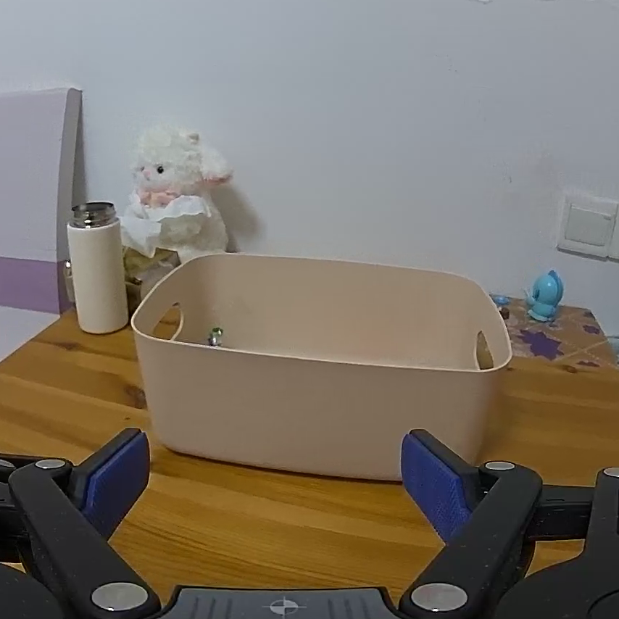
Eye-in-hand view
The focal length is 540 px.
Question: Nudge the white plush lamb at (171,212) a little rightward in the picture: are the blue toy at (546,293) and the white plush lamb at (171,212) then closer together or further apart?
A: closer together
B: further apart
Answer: A: closer together

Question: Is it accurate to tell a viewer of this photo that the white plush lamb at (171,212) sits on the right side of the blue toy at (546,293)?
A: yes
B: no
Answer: B: no

